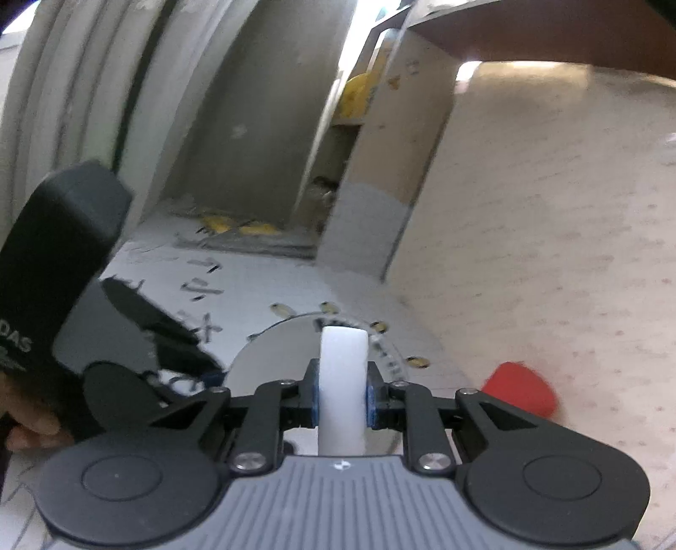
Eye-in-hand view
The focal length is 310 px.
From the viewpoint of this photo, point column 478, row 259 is 37.9 cm away.
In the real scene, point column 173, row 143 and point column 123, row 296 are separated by 44.4 cm, point to point.
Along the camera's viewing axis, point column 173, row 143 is 45.3 cm out.
